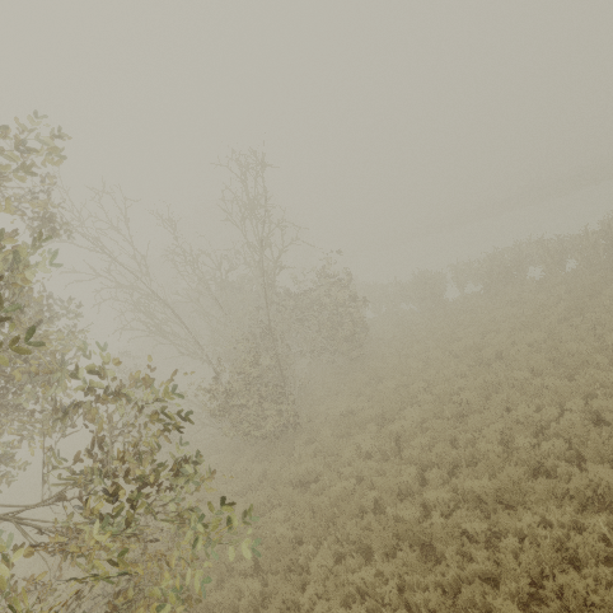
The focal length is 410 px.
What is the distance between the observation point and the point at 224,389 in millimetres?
12289

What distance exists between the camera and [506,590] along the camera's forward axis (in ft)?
20.4

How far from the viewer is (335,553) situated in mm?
8532

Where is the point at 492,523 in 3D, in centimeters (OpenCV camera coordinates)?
(352, 418, 774)

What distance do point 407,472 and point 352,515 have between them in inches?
64.8

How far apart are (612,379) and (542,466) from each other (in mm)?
3018

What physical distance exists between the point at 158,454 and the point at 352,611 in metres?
14.3

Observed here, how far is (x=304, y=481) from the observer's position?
1175cm

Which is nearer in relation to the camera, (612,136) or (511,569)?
(511,569)

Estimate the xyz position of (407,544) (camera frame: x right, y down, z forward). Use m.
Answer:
(1.94, 4.65, 7.70)

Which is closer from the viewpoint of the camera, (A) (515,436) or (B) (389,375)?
(A) (515,436)

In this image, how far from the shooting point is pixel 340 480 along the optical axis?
35.6 ft

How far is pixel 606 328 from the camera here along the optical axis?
12667 millimetres

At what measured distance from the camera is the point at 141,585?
20.0 feet

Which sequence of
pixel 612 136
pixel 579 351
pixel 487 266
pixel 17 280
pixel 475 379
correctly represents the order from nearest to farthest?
pixel 17 280 < pixel 579 351 < pixel 475 379 < pixel 487 266 < pixel 612 136

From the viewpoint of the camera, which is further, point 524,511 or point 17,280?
point 524,511

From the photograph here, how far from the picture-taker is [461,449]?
1000cm

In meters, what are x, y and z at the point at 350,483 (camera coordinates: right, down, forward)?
(1.07, 4.48, 9.96)

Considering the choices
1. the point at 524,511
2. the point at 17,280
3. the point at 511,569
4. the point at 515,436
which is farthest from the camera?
the point at 515,436

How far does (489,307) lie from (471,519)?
1231 cm

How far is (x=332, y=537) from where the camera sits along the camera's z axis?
876 centimetres

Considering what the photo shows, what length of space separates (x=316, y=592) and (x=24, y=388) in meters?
6.38
